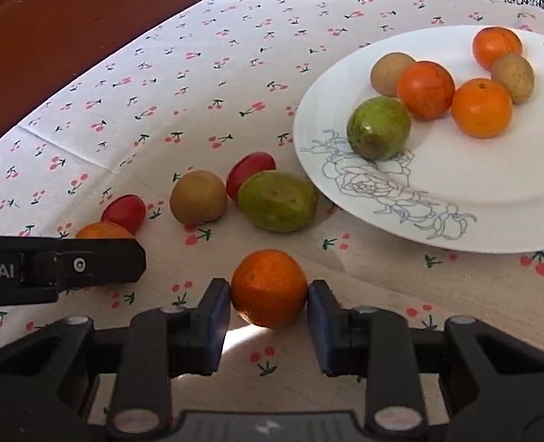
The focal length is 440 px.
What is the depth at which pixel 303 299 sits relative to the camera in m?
0.146

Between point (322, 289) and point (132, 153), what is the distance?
19.8cm

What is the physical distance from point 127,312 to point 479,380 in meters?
0.164

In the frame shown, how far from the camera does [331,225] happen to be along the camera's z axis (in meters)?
0.200

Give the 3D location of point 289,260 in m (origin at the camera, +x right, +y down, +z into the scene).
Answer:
(0.006, 0.013, 0.148)

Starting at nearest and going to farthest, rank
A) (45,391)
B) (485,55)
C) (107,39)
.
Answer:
1. (45,391)
2. (485,55)
3. (107,39)

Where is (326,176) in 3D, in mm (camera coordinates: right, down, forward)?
(25, -20, 204)

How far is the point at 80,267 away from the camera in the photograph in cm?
14.6

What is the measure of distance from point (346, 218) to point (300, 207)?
0.90 inches

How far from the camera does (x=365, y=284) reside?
17.3 centimetres

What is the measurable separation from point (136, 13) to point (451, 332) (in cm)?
47.6

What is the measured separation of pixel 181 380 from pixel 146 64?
310mm

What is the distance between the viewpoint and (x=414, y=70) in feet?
0.713

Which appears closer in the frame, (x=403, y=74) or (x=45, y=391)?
(x=45, y=391)

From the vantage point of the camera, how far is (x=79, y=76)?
1.360 feet

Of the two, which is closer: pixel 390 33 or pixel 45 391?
pixel 45 391

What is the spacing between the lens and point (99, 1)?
0.402 metres

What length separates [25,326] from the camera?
200 millimetres

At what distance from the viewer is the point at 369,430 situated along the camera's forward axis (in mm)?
59

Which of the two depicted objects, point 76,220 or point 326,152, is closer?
point 326,152

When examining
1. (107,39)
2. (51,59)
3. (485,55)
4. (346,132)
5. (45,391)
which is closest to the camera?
(45,391)

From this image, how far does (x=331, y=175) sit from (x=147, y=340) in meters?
0.140

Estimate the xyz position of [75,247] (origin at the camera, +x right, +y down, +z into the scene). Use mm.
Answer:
(-69, 10, 145)
